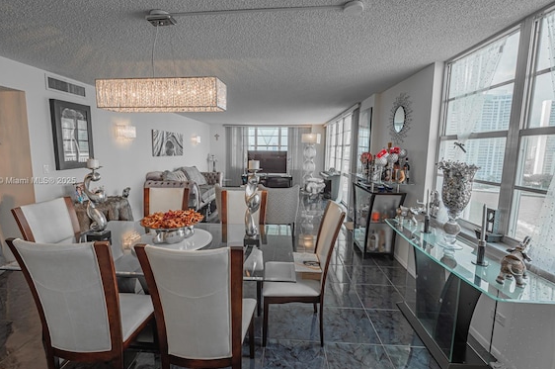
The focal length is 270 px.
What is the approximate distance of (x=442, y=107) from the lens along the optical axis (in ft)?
9.68

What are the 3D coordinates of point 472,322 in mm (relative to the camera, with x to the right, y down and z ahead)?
(1587, 1120, 2316)

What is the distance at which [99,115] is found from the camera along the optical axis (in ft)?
13.2

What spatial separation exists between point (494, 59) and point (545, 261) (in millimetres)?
1566

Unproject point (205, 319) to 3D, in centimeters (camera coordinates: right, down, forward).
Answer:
(-35, 65, 132)

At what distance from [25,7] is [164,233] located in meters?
1.74

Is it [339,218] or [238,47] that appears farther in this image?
[238,47]

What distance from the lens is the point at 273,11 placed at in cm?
179

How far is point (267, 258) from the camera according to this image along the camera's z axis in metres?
1.96

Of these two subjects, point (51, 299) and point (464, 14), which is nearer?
point (51, 299)

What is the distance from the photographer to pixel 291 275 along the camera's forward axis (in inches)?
73.8

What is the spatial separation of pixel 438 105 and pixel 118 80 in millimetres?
3112

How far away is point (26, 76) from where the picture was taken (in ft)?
9.45

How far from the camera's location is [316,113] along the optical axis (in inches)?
270

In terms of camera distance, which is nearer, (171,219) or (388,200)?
(171,219)

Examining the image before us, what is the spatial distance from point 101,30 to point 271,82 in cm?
211

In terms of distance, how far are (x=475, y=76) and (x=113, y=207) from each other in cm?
441

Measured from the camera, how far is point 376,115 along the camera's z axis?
4483 millimetres

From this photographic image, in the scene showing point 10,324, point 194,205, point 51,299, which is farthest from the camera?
point 194,205

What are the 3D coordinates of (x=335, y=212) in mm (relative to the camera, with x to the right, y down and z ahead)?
(433, 208, 2091)

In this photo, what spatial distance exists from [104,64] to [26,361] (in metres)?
2.77

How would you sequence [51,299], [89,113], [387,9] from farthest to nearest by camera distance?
1. [89,113]
2. [387,9]
3. [51,299]

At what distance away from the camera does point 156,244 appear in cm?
196
